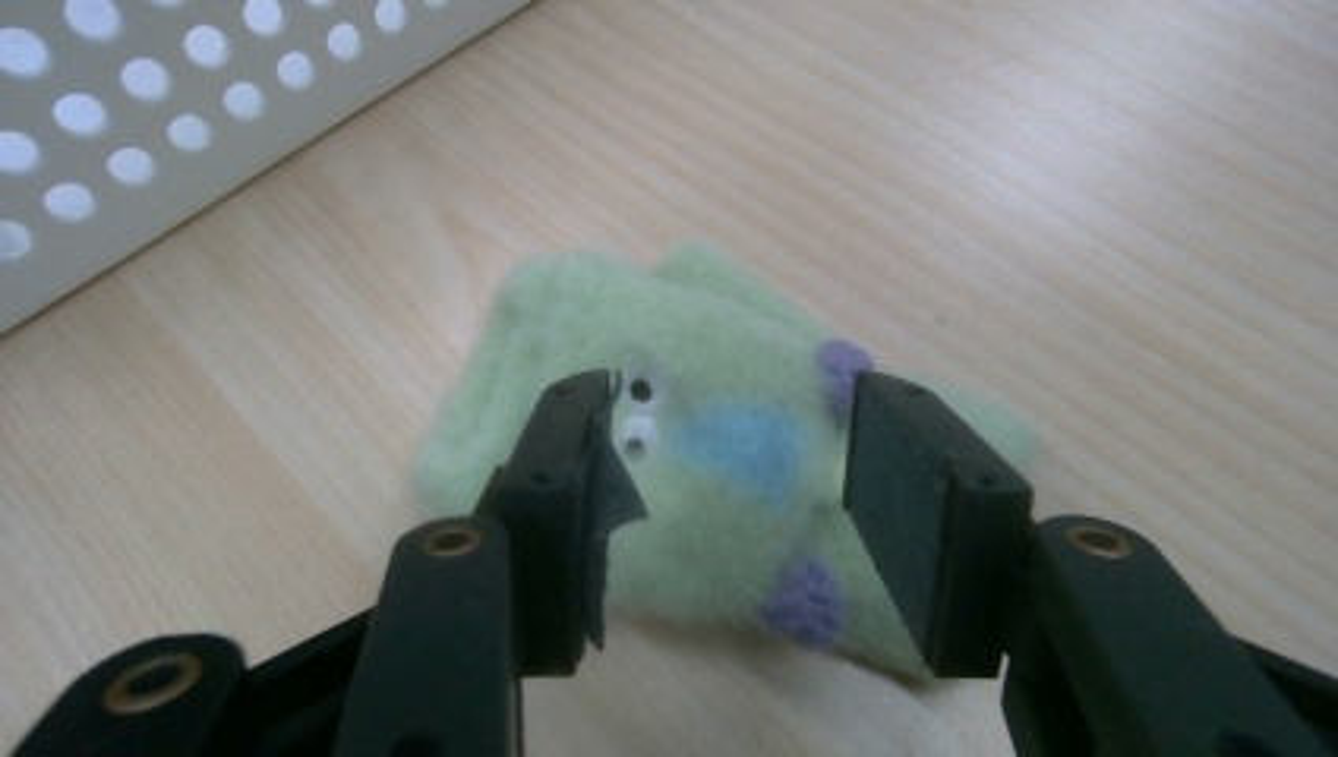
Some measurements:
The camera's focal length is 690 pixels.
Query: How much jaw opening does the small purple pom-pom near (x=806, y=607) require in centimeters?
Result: 1.2 cm.
